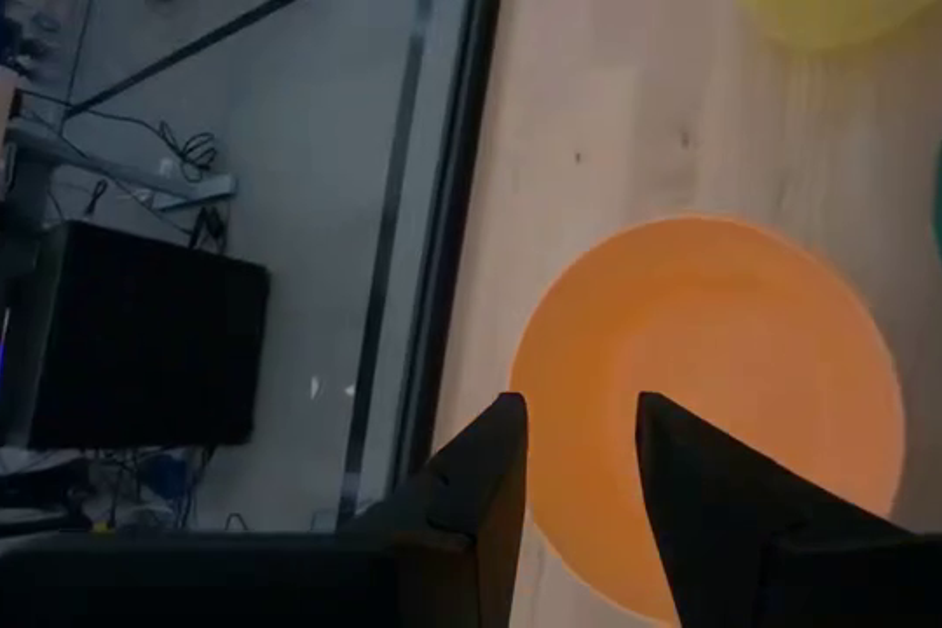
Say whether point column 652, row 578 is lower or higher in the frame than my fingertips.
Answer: Lower
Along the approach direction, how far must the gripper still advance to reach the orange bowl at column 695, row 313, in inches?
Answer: 7.2 in
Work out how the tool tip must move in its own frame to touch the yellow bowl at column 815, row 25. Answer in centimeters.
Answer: Right: 13.1 cm, up: 9.9 cm and forward: 22.4 cm
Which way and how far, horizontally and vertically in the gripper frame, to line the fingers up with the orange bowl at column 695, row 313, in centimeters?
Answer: Right: 7.1 cm and down: 4.2 cm
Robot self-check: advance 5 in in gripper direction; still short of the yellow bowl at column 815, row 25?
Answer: Yes
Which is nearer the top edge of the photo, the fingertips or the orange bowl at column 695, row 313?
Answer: The orange bowl at column 695, row 313
